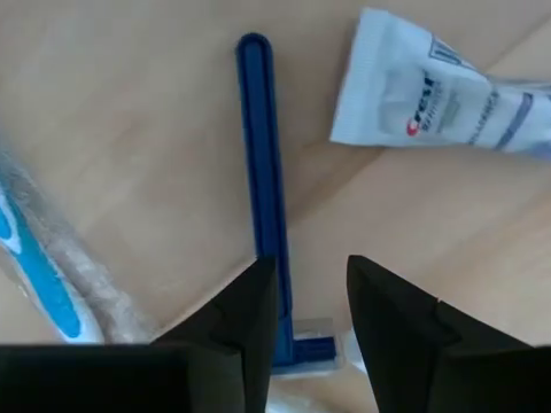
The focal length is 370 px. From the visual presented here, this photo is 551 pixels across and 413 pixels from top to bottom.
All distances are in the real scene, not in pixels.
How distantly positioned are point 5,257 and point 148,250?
0.170 ft

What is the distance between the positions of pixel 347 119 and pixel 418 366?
0.079 metres

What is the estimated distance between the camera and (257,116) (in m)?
0.116

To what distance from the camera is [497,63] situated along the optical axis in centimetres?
11.7

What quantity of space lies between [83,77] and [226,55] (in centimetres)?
4.4

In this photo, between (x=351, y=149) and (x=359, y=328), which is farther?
(x=351, y=149)

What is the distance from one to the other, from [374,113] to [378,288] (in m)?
0.060

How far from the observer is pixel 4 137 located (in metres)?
0.120

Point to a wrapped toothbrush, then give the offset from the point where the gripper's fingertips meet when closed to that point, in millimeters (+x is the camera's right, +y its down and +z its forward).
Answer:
(15, 242), offset (-103, -7, 22)

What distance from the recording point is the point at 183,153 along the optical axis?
0.124 m

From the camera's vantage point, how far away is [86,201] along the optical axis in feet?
0.423

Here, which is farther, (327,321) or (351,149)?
(327,321)

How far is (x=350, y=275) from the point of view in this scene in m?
0.101

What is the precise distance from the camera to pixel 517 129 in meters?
0.112

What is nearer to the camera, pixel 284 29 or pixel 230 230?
pixel 284 29

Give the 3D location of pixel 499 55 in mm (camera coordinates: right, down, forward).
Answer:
(71, -48, 116)

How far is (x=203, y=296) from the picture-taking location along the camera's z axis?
14.5 cm

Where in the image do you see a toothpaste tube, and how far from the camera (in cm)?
[473,96], 11.0 cm

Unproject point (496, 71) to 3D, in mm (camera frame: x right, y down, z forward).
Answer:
(71, -43, 118)
